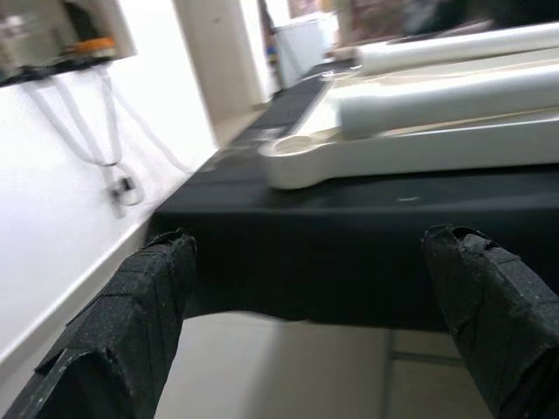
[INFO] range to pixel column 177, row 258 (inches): 3.6
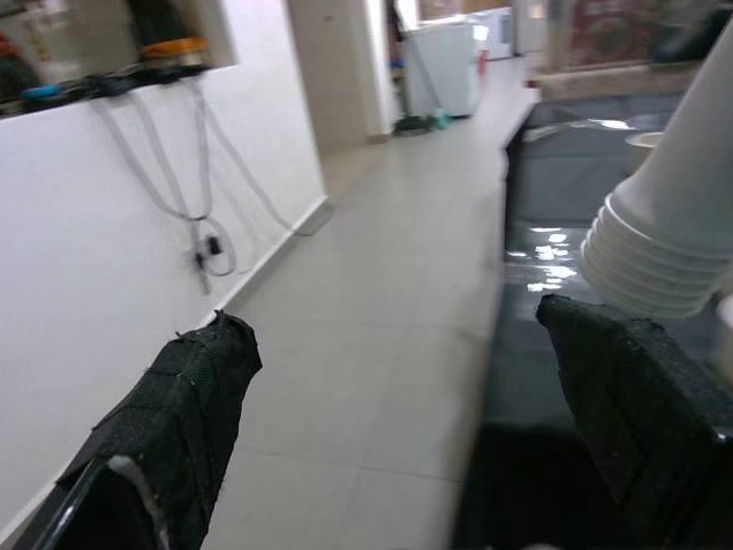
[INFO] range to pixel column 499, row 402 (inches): 9.6
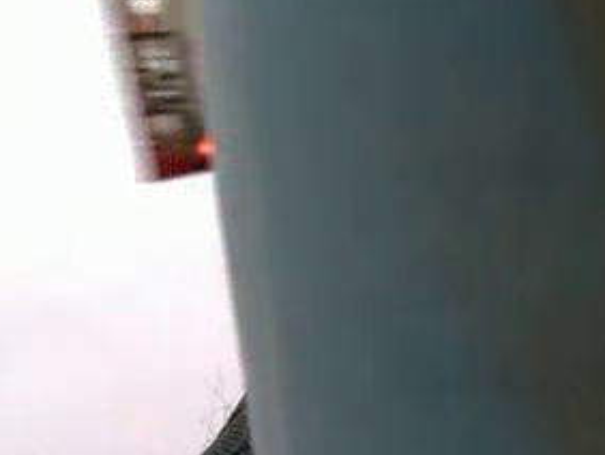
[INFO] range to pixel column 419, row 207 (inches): 2.1
